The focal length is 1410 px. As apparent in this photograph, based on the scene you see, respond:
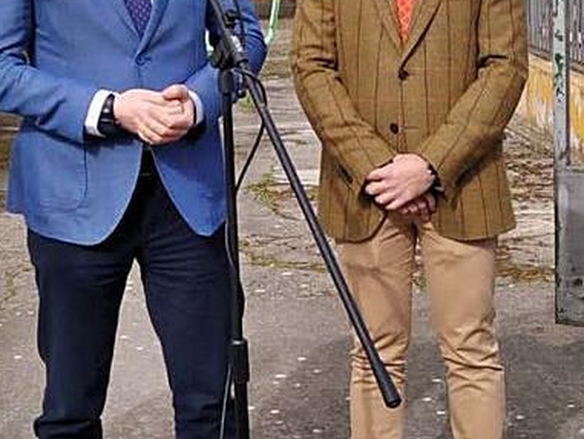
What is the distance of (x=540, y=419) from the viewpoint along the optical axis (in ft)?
14.7

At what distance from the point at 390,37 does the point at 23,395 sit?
220 cm

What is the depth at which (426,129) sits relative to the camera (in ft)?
10.8

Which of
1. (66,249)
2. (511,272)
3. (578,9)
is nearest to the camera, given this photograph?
(66,249)

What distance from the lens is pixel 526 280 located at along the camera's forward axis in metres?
6.29

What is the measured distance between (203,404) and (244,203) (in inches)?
201

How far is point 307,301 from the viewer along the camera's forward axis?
600cm

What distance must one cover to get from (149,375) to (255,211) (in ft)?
10.1

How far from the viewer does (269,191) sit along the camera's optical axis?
340 inches

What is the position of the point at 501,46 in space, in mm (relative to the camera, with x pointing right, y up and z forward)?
(493, 405, 3285)

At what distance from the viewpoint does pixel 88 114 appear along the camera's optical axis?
2.90 metres

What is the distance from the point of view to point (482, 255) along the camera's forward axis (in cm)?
329

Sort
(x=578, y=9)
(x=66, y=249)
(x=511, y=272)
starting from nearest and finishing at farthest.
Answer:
(x=66, y=249)
(x=511, y=272)
(x=578, y=9)

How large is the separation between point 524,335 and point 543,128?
495 centimetres

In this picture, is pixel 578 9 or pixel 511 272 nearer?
pixel 511 272

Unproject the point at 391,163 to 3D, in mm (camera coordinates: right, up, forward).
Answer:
(227, 128, 3200)

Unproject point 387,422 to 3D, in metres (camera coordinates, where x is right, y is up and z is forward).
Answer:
(0.23, -0.48, 3.39)

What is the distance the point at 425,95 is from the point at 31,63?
35.8 inches

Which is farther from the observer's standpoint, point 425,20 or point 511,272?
point 511,272

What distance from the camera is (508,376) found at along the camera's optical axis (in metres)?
4.89

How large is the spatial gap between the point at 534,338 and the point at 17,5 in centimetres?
294

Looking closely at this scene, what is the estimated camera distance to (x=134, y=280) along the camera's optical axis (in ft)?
21.3
